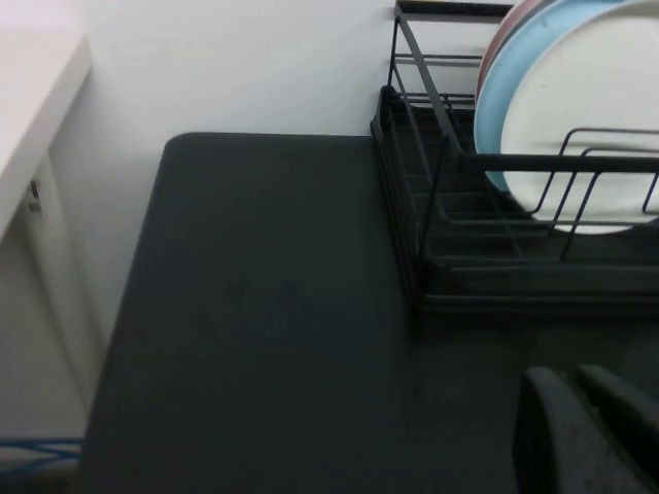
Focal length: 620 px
In terms of distance to the camera, which is greater: the spot at column 131, row 117 or the white plate at column 587, row 114?
[A] the spot at column 131, row 117 [B] the white plate at column 587, row 114
[A] the spot at column 131, row 117
Compared with the rack at column 453, row 258, is the spot at column 649, row 241 farther from the camera?
[A] No [B] Yes
[B] Yes
Can you tell me which is farther away, the spot at column 587, row 38 or the spot at column 134, row 41?
[A] the spot at column 587, row 38 [B] the spot at column 134, row 41
[B] the spot at column 134, row 41
Distance of the spot at column 636, row 18 from camera < 120 centimeters?
[A] Yes [B] No
[A] Yes
How much farther than the spot at column 642, row 364 is the spot at column 369, row 71 from the camera?
[A] 21.9 centimeters [B] 10.2 centimeters [C] 4.7 centimeters [D] 47.3 centimeters
[A] 21.9 centimeters
Roughly how far is the white plate at column 587, row 114 from the rack at column 453, row 258 in the actual scene?
[A] 9.9 centimeters [B] 17.7 centimeters
[B] 17.7 centimeters
Let me check the distance from the spot at column 134, row 41 to the spot at column 587, row 38.
[A] 41.7 centimeters [B] 66.8 centimeters
[A] 41.7 centimeters
